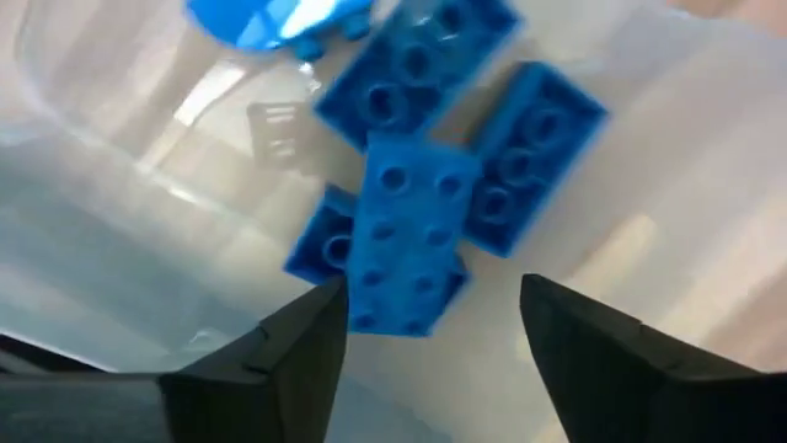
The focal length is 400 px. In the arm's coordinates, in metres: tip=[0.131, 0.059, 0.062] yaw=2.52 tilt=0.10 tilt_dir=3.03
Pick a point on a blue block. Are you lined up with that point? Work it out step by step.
Blue block: at (545, 122)
Spot straight below the gripper: (426, 273)
Offset right in the image ~ 0.043 m
Offset up in the image ~ 0.044 m
Image right, in the arm's axes = (cos(yaw), sin(yaw)) = (cos(2.52), sin(2.52)) = (-0.813, 0.582)
Image up, in the arm's axes = (-sin(yaw), cos(yaw)) = (-0.582, -0.813)
Move = offset right * image right + offset up * image up = 0.043 * (-0.813, 0.582) + 0.044 * (-0.582, -0.813) = (-0.061, -0.011) m
New position = tip + move = (0.131, 0.059) + (-0.061, -0.011) = (0.070, 0.048) m
Length of the move = sqrt((-0.061)**2 + (-0.011)**2) = 0.062 m
Lined up (within 0.02 m)? 0.062 >= 0.02, so no
